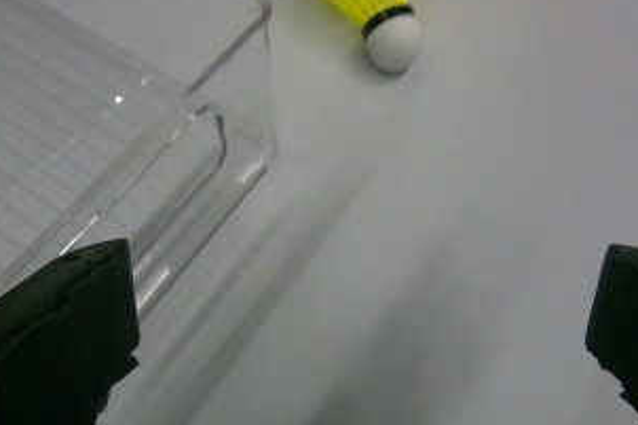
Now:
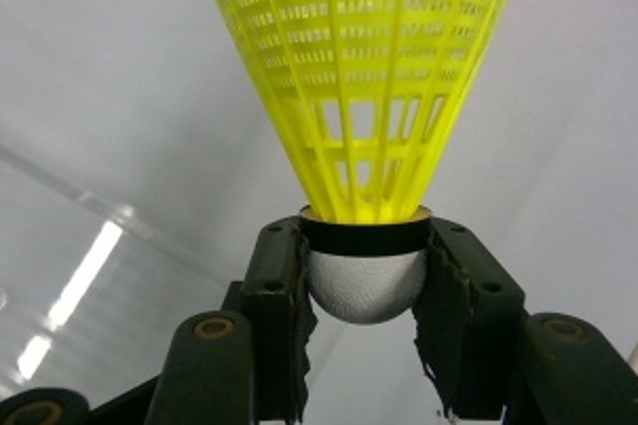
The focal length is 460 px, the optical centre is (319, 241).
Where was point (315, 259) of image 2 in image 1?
moved
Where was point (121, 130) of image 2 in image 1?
[141, 9]
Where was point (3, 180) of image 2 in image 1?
[11, 38]
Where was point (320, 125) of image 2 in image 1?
moved
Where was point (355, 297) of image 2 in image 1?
moved
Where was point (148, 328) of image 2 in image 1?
[120, 182]
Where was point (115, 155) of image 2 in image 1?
[129, 27]
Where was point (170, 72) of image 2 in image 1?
out of view
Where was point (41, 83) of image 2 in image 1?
out of view
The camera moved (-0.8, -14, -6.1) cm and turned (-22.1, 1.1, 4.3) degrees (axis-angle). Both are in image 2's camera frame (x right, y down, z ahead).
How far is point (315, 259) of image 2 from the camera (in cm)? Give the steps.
Same point in image 1: it moved, so can't triangulate
Depth by eye ≈ 9.4 cm
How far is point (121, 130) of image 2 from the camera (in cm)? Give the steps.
Same point in image 1: (141, 9)
Lens distortion: small
With the camera's turn undone = (141, 9) rotated by (22.1, -1.1, -4.3) degrees = (35, -267)
Disparity in y = -267 − 130 = -397 px
Pixels from centre = -267 − 241 = -508 px
Depth = (focal length × move down − pixels from centre × move ahead) / disparity = (460 × (-14) − (-508) × (-6.1)) / (-397) = (-6440 − 3098.8) / (-397) = -9538.8 / (-397) = 24.0 cm
